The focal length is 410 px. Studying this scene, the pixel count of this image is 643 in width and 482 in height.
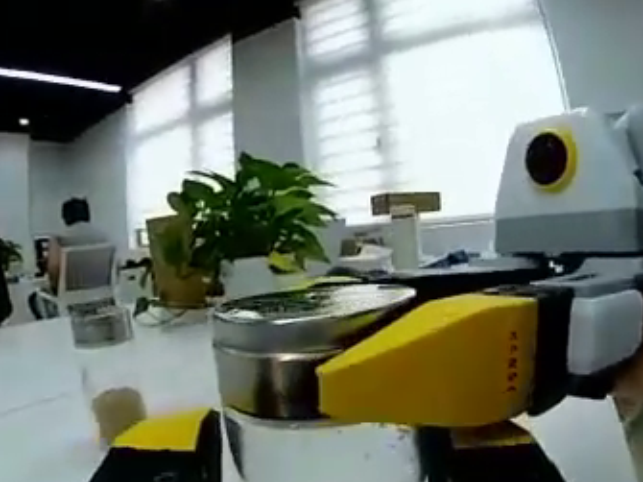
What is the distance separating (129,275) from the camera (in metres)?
2.856

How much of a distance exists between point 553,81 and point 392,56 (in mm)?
1020

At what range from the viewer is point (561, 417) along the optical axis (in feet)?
0.895

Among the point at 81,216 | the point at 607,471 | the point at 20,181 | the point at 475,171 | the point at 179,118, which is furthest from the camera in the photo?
the point at 20,181

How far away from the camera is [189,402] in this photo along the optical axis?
403 mm

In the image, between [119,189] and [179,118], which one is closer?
[179,118]

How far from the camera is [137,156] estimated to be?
384.4 cm

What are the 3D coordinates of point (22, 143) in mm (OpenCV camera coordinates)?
(-3795, -1217, 3964)

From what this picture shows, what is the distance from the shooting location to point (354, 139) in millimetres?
2533

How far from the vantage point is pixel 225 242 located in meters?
0.858

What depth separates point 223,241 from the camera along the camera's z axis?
0.859m

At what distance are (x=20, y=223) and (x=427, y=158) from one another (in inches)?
178.72

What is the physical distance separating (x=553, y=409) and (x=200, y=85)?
11.836 feet

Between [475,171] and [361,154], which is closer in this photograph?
[475,171]

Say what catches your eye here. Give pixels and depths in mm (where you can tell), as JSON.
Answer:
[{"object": "bottle", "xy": [325, 479]}, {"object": "plant", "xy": [252, 216], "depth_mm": 838}]

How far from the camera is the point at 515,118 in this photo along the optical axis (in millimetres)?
1988

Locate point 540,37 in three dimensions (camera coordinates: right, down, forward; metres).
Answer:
(1.241, -1.153, 1.836)

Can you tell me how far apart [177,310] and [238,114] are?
2.340m
